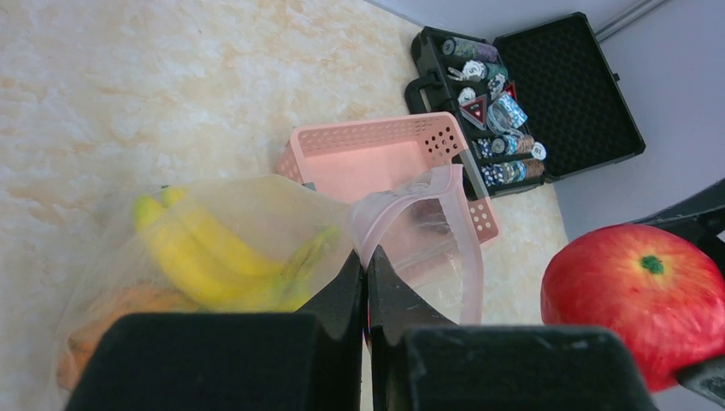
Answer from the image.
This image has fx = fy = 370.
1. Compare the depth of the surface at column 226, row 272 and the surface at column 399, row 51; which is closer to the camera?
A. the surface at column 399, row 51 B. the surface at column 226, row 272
B
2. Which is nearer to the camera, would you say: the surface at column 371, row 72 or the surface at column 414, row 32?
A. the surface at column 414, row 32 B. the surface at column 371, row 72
B
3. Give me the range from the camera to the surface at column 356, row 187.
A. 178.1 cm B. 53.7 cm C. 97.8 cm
B
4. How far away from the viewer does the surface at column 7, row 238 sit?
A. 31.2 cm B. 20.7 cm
A
